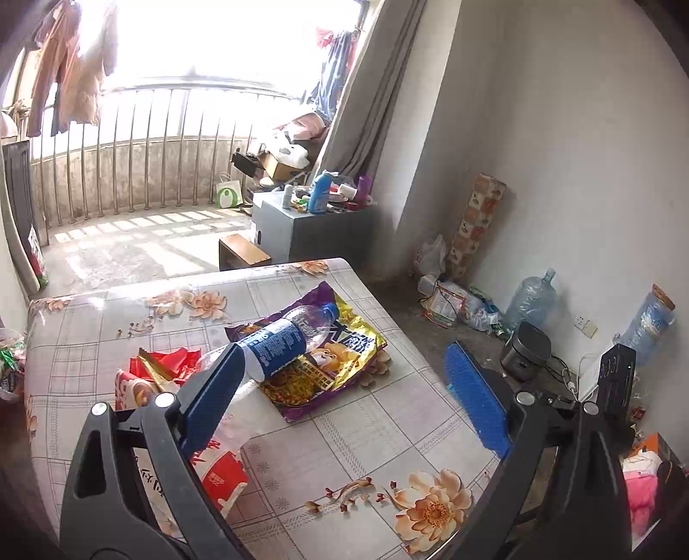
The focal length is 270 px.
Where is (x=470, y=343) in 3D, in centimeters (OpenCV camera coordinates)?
(65.8, 37.3, 127.3)

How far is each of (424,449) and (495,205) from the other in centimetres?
153.9

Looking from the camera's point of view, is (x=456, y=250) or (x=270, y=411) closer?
(x=270, y=411)

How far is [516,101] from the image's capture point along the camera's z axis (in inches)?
47.40

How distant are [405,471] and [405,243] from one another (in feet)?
4.696

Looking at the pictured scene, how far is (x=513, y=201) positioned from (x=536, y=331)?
32.81 inches

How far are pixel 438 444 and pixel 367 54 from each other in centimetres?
162.4

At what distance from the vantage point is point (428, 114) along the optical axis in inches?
45.89

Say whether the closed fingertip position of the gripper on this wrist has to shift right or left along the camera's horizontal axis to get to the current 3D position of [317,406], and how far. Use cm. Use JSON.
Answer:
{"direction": "left", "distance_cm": 3.9}

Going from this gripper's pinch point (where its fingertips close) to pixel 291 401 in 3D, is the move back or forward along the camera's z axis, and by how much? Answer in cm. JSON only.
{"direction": "forward", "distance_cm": 17.8}

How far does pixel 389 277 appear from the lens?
1656 mm

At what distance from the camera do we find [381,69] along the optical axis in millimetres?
1179

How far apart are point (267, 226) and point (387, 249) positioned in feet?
2.348

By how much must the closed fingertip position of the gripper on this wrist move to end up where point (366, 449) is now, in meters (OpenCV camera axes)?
(0.025, 0.185, 0.150)

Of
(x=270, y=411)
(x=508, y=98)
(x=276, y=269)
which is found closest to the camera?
(x=270, y=411)

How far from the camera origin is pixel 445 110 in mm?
1175

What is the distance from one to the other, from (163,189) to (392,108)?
1.886m

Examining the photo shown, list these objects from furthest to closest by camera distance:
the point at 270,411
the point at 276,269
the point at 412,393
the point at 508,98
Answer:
the point at 508,98, the point at 276,269, the point at 412,393, the point at 270,411

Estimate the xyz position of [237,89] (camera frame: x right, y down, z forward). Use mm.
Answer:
(-892, -1509, 1647)

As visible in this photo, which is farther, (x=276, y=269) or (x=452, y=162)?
(x=452, y=162)

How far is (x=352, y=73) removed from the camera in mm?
1135

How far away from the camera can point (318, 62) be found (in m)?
1.680

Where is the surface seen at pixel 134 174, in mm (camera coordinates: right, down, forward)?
(-1722, -806, 1517)

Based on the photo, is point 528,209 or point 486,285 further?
point 486,285

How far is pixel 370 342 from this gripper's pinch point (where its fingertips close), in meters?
0.292

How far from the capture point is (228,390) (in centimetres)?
8.6

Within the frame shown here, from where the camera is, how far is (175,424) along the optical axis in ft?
0.193
